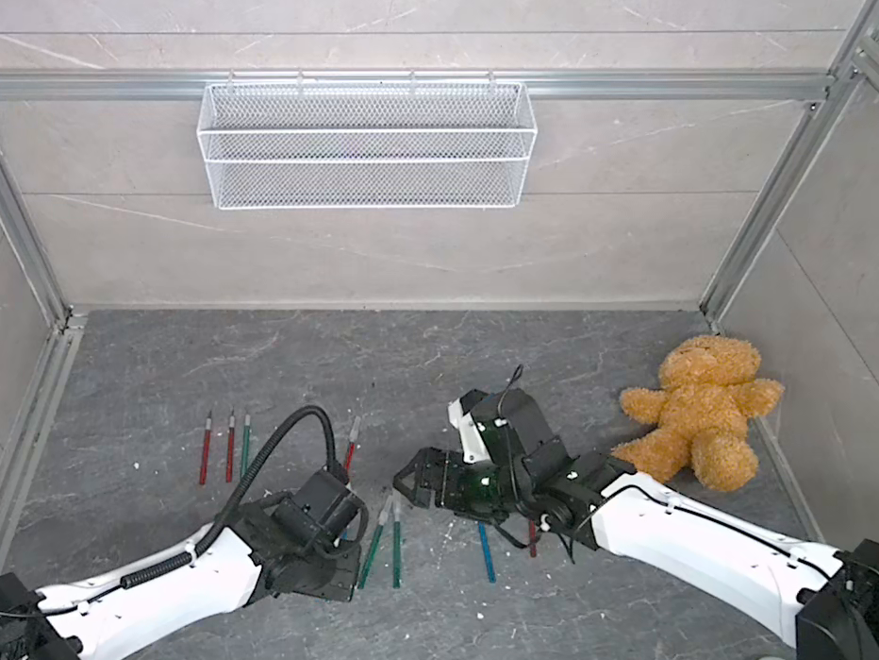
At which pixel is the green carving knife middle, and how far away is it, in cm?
(369, 558), 93.5 cm
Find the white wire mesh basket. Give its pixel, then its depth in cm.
(260, 156), 89.6 cm
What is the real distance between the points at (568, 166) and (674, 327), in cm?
38.7
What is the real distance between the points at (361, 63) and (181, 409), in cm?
58.0
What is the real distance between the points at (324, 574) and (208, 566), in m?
0.209
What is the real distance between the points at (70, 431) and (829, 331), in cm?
113.5
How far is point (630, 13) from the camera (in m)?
0.881
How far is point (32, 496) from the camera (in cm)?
100.1
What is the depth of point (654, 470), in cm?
95.4
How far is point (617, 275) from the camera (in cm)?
122.0
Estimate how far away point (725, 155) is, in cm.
104.7
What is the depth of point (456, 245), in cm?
117.0
